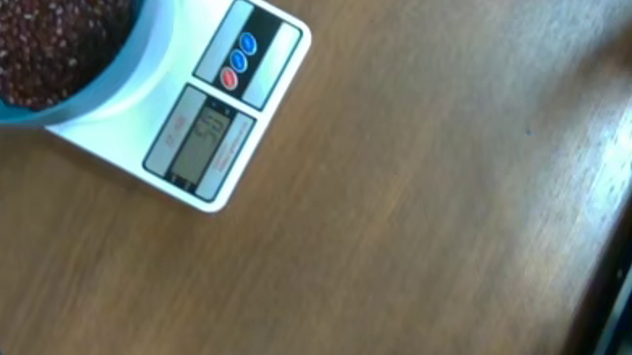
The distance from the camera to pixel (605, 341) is 35.4 cm.
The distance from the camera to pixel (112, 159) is 35.2 cm.
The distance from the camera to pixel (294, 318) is 36.0 cm.
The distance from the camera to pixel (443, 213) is 38.0 cm.
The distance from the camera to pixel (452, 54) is 40.5 cm.
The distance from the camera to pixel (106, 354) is 34.7 cm.
